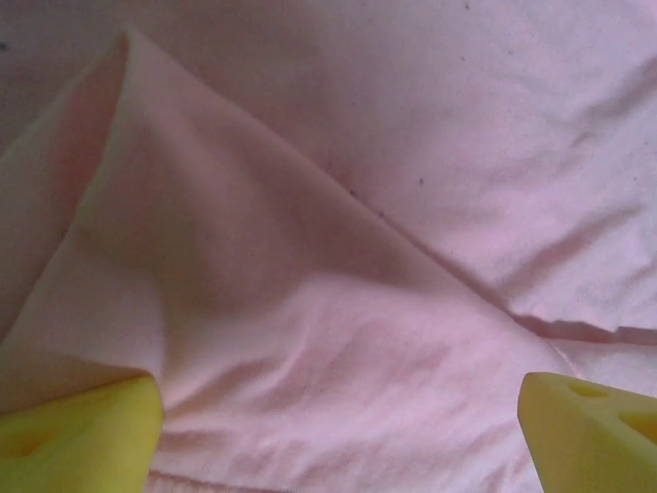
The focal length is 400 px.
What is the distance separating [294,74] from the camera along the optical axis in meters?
0.103

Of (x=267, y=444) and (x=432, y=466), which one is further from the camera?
(x=432, y=466)

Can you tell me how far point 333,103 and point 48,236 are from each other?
0.246 feet

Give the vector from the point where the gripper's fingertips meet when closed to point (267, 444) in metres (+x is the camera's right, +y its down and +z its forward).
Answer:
(-0.020, 0.022, 0.020)

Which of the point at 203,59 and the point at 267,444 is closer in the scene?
the point at 203,59

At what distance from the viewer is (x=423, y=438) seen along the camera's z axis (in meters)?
0.143

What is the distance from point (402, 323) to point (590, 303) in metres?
0.112

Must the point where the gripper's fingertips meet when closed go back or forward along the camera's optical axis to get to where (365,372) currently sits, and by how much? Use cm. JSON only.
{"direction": "forward", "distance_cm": 3.3}

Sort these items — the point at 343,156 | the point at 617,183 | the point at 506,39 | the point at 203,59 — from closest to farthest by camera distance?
the point at 203,59
the point at 343,156
the point at 506,39
the point at 617,183

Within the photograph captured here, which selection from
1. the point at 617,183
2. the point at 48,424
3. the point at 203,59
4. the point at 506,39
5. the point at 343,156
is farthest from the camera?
the point at 617,183

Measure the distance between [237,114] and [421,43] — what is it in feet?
0.205

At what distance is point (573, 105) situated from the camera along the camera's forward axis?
16.0 cm

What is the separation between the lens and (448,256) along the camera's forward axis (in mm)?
137

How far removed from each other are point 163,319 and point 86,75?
55mm

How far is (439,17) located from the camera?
0.122 meters

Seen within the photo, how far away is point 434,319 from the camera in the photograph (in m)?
0.138

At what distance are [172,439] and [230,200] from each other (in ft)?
0.203

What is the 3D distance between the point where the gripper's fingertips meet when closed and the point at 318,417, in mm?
32

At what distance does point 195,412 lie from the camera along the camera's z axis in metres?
0.102

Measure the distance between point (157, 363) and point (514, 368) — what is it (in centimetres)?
13.7

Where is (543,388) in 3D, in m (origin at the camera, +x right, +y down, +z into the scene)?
(0.045, 0.030, 0.084)

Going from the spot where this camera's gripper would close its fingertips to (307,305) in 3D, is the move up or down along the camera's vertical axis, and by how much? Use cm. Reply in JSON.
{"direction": "up", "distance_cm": 1.8}

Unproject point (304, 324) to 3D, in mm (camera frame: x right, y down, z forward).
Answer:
(-8, 22, 114)

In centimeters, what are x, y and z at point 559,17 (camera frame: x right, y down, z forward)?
(8.6, -8.6, 14.9)

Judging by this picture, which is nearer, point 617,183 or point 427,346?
point 427,346

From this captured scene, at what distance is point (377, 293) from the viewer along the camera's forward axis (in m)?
0.125

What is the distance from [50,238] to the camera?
0.082 meters
